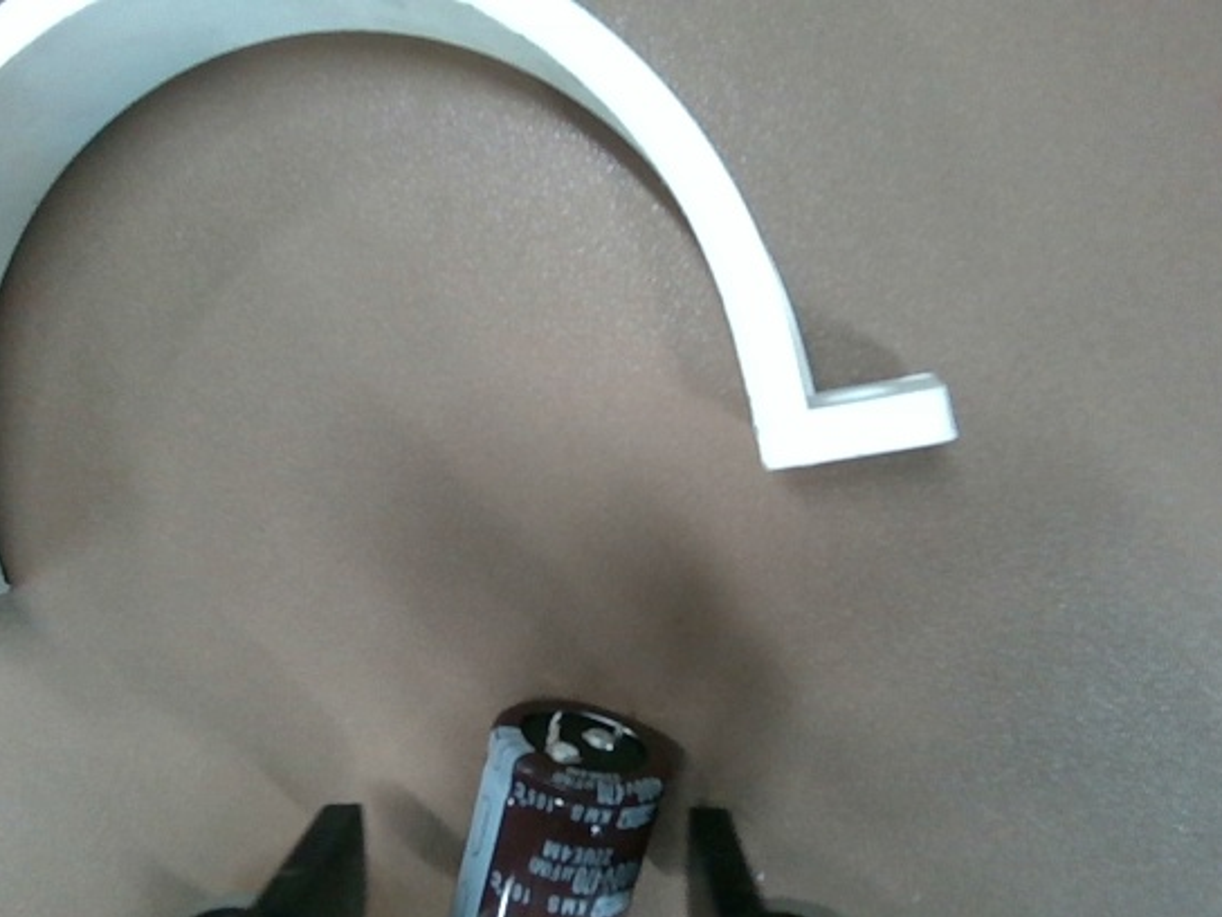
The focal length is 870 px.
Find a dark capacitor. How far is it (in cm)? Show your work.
Position in the image: (560, 864)
Opposite edges: (467, 840), (631, 893)
Span in pixels = √((631 - 467)² + (893 - 840)²) = 172 px
True span ≈ 2.8 cm
Depth = focal length × true span / span in pixels = 870 × 2.8 / 172 = 14.2 cm
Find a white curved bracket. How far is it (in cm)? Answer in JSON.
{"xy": [708, 183], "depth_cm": 12.0}
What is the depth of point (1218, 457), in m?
0.132
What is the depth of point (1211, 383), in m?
0.130
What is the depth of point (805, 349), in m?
0.138
